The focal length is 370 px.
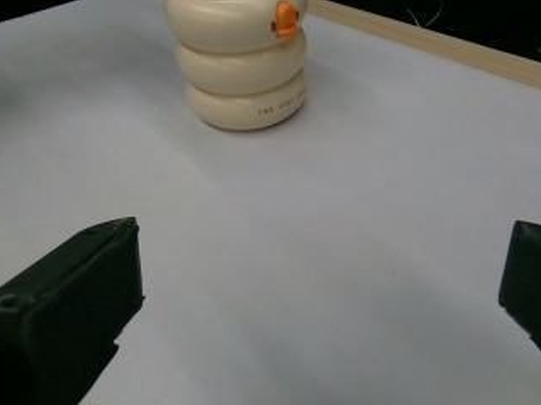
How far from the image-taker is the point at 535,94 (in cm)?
30.7

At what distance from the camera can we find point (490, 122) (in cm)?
28.3

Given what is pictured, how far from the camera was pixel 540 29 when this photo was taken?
1139mm

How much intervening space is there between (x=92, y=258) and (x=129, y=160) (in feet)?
0.765

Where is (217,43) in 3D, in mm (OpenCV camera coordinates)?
(-35, -105, 244)

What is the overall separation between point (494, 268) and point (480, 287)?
0.015 m

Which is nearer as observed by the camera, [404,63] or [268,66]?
[268,66]

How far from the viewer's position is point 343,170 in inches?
10.22

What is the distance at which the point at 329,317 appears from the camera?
18.5cm

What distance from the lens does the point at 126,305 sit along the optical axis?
0.082m

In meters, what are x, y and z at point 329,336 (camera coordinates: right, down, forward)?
(0.029, 0.065, 0.179)

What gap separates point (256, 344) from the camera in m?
0.180

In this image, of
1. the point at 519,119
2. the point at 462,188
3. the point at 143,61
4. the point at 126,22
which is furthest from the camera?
the point at 126,22

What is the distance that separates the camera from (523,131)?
0.273 m

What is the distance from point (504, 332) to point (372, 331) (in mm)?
62

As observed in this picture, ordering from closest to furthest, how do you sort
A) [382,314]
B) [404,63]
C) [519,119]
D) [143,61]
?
[382,314]
[519,119]
[404,63]
[143,61]

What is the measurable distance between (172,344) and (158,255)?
0.191 feet

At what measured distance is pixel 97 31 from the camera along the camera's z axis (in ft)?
1.542

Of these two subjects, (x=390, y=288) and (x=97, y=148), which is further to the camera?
(x=97, y=148)

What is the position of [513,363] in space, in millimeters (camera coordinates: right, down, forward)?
(109, 73, 161)

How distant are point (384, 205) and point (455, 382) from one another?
0.352 ft

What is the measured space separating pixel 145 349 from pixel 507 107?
320mm
